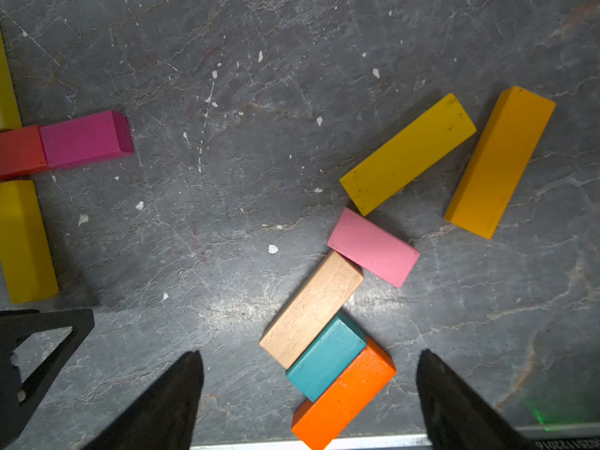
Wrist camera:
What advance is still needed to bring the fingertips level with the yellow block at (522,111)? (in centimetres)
12.2 cm.
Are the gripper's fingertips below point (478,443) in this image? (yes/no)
No.
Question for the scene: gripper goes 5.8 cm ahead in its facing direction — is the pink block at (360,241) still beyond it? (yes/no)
Yes.
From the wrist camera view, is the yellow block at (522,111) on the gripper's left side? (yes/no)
No.
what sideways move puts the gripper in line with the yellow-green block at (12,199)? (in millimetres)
236 mm to the left.
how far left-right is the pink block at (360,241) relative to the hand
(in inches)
1.2 in to the right.
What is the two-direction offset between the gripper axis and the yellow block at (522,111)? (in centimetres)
13.4 cm to the right and 6.4 cm up.
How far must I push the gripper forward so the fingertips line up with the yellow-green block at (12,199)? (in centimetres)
12.5 cm.
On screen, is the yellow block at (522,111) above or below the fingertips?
Above.
